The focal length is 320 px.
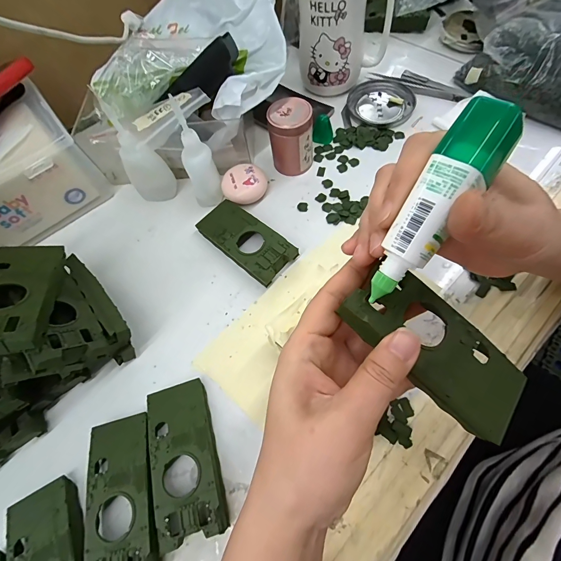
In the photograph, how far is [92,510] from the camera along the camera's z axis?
0.23 meters

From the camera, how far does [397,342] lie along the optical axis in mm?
159

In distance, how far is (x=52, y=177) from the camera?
320 mm

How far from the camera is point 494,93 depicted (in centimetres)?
36.1

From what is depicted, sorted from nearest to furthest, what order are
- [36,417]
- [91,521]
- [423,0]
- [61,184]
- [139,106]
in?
[91,521], [36,417], [139,106], [61,184], [423,0]

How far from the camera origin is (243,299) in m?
0.30

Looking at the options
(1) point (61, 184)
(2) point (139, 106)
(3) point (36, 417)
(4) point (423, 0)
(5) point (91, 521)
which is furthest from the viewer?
(4) point (423, 0)

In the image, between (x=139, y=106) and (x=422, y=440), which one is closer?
(x=422, y=440)

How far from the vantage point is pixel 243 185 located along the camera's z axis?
0.33 meters

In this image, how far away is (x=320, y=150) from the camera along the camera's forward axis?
0.37 metres

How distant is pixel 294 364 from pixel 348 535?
0.485 ft

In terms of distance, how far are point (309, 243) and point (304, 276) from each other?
1.46 inches

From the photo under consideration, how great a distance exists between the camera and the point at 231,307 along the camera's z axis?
30.2 centimetres

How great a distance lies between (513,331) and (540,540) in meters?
0.14

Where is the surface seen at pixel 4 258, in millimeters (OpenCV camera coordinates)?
(-214, -17, 248)

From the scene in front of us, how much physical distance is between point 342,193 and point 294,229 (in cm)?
6.7

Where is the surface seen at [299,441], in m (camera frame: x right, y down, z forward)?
(0.009, 0.073, 0.146)

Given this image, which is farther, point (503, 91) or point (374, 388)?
point (503, 91)

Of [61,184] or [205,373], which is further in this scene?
[61,184]

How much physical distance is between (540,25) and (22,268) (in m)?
0.53

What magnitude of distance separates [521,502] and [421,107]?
40.8cm

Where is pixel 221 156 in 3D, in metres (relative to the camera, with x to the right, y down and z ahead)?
(-0.064, -0.134, 0.348)

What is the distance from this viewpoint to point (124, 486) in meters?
0.23
